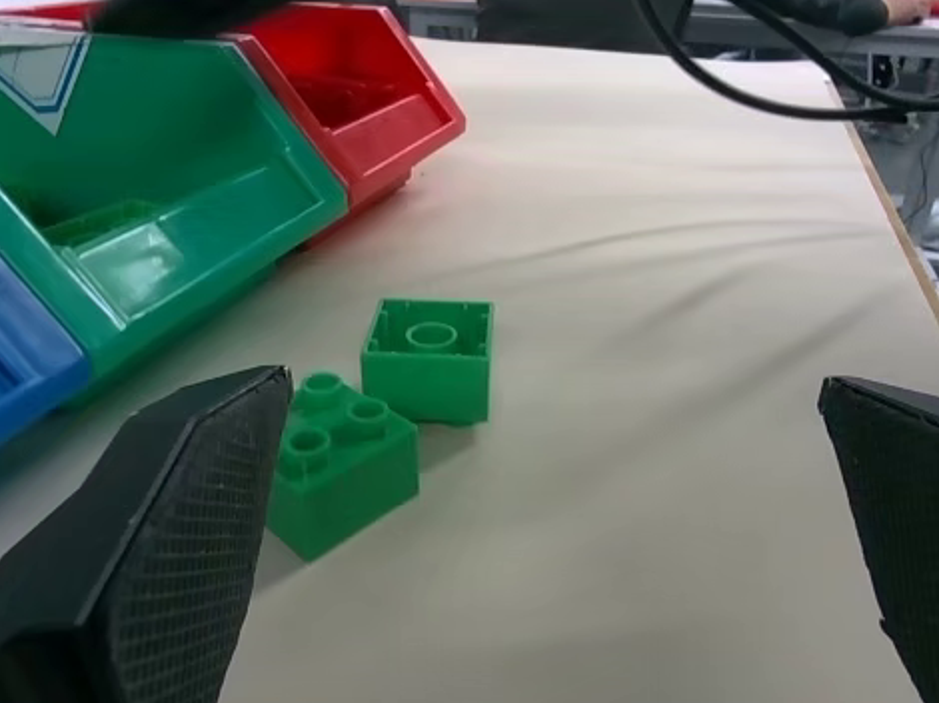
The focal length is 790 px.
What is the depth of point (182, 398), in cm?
8.3
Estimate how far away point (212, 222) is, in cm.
22.7
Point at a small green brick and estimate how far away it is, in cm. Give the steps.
Location: (426, 354)
Edge pixels: (362, 359), (489, 364)
Apparent span = √((489 − 362)² + (364 − 359)²) = 127 px
Real span ≈ 3.2 cm
Distance from the camera = focal length × real span ÷ apparent span = 790 × 3.2 ÷ 127 = 19.9 cm
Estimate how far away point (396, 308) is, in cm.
22.2
